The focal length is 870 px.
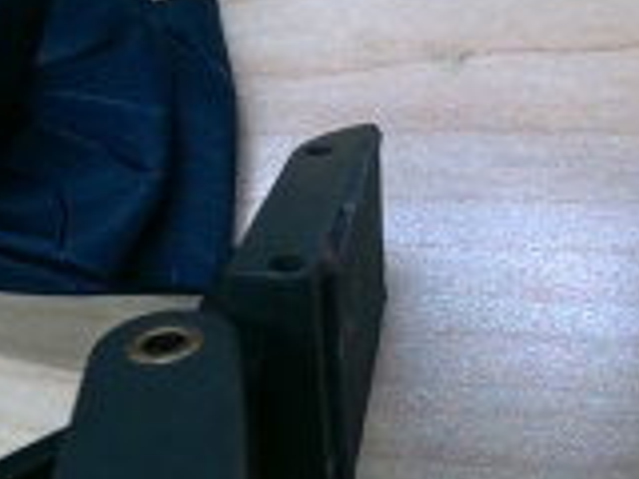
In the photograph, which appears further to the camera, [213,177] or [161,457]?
[213,177]

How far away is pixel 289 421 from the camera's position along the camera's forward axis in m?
0.07

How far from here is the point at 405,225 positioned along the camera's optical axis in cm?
11.5

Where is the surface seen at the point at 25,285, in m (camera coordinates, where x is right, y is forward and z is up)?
(-0.034, 0.113, -0.005)

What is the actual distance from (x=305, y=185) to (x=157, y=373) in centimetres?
2.5

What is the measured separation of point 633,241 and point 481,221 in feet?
0.07

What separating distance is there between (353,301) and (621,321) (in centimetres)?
4.3

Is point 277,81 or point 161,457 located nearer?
point 161,457

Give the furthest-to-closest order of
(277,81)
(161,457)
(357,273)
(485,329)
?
(277,81)
(485,329)
(357,273)
(161,457)

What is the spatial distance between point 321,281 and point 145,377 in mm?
15

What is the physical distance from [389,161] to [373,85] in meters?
0.01

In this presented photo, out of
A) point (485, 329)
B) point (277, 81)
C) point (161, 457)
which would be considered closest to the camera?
point (161, 457)

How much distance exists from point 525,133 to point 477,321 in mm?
28

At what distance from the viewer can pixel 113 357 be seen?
6.9cm

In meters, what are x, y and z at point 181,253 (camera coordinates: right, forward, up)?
(-0.016, 0.110, -0.001)

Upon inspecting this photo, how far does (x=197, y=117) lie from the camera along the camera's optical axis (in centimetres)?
11.7

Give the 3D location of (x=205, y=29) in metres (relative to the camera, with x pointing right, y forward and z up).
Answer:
(-0.016, 0.126, 0.030)

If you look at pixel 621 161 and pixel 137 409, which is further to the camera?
pixel 621 161

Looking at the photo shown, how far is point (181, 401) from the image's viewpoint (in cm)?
6.4

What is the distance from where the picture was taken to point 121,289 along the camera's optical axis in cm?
10.8

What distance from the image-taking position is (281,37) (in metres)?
0.13

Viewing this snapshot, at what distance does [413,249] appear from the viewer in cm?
11.3

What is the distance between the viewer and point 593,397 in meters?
0.10
